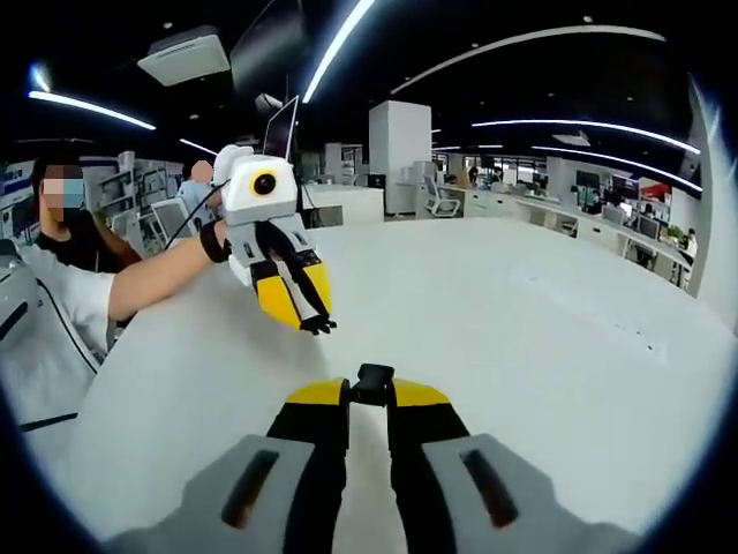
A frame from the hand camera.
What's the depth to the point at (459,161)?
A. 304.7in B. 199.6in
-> B
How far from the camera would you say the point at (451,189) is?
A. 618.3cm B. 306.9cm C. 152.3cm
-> B
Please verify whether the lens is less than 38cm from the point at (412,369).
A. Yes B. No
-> A
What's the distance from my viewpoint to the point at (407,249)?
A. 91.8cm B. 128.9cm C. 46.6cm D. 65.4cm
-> C
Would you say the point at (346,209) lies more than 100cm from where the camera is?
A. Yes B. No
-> A
